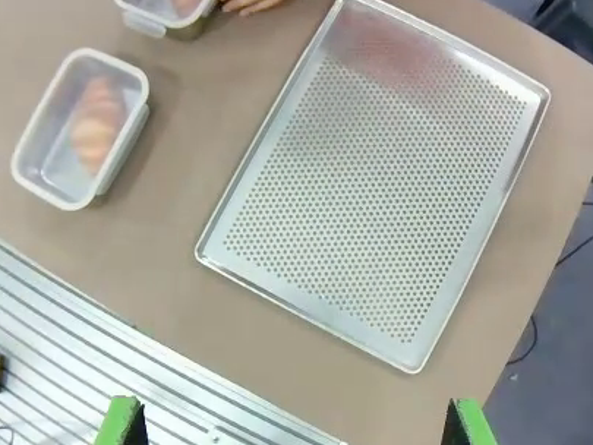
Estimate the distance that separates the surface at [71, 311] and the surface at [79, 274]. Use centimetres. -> 16.9cm
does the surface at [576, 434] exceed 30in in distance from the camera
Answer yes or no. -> yes
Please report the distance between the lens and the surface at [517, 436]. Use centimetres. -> 139.1cm
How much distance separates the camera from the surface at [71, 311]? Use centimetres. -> 77.9cm
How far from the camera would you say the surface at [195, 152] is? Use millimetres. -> 655mm
